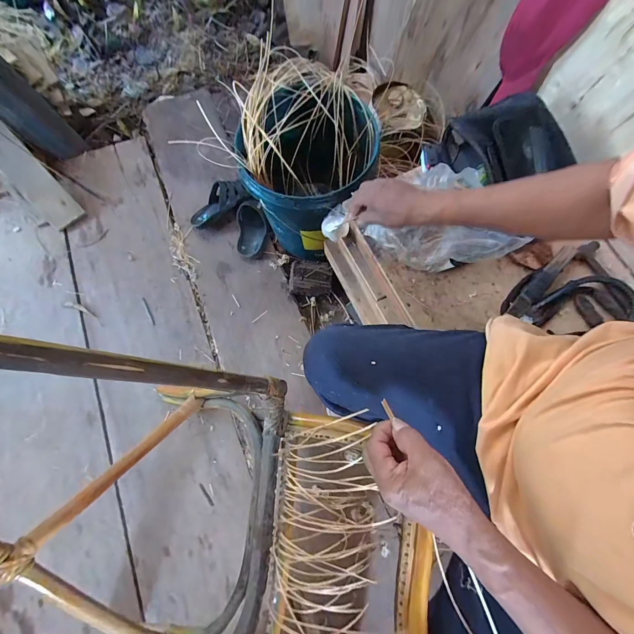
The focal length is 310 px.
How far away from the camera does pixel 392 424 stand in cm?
33.0

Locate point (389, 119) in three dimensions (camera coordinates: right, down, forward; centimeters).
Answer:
(20.3, -55.5, 86.7)

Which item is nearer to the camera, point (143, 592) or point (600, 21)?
point (600, 21)

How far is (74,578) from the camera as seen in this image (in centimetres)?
66.8

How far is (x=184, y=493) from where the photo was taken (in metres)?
0.741

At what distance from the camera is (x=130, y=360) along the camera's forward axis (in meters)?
0.371

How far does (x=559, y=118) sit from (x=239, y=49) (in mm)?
1387

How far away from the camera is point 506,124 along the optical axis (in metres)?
0.520

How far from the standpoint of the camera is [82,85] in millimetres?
1374

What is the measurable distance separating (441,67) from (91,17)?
1.760 meters

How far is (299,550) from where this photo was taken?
50.4cm

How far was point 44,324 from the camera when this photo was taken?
2.800ft

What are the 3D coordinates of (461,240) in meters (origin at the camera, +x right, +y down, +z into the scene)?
(0.235, -0.125, 0.500)

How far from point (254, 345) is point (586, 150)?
816 mm

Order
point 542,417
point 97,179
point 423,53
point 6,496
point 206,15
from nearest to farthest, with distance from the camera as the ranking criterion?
point 542,417, point 6,496, point 423,53, point 97,179, point 206,15

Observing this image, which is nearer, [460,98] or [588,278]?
[588,278]

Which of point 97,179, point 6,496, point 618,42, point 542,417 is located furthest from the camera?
point 97,179

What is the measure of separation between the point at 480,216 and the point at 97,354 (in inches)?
18.90

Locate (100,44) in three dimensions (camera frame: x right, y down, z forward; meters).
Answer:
(-1.025, -1.290, 1.457)

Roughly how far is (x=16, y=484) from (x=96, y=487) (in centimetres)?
46.3

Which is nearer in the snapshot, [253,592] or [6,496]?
[253,592]

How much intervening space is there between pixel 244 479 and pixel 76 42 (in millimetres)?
2079

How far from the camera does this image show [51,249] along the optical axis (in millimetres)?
926
